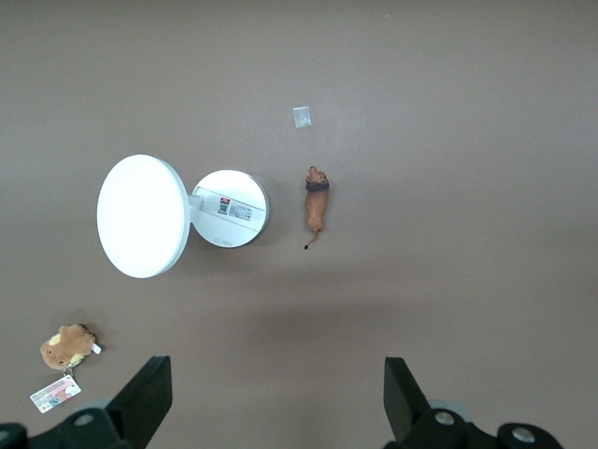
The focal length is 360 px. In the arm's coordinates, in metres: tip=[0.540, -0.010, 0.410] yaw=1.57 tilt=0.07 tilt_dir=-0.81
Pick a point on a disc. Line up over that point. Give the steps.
Disc: pixel (229, 209)
Where the gripper would land: (309, 230)
Offset right in the picture ≈ -0.120 m
Offset up in the picture ≈ 0.040 m
Picture right, in the arm's axes = (cos(yaw), sin(yaw)) = (cos(1.57), sin(1.57)) = (0.001, 1.000)
Picture up, in the arm's axes = (-sin(yaw), cos(yaw)) = (-1.000, 0.001)
Move = offset right × picture right + offset up × picture up = -0.120 × (0.001, 1.000) + 0.040 × (-1.000, 0.001) = (-0.040, -0.120) m
Goal = tip + move = (0.540, -0.010) + (-0.040, -0.120) = (0.500, -0.130) m
Distance to move = √((-0.040)² + (-0.120)²) = 0.126 m
Already lined up (within 0.02 m)? 0.126 ≥ 0.02, so no
